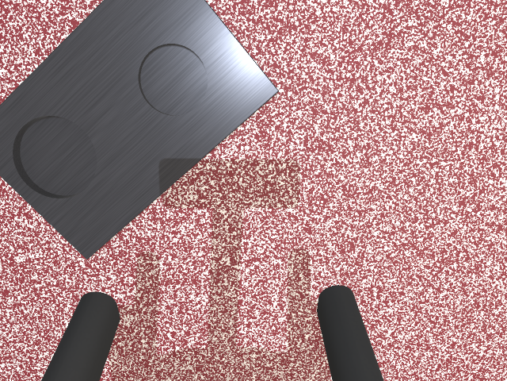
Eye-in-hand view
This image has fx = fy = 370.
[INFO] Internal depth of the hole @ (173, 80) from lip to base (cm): 0.4
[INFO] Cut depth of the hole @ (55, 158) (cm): 0.7
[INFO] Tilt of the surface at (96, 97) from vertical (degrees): 90
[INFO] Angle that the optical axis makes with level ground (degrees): 77
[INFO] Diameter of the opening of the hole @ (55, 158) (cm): 4.5
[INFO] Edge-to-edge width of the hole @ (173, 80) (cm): 3.6
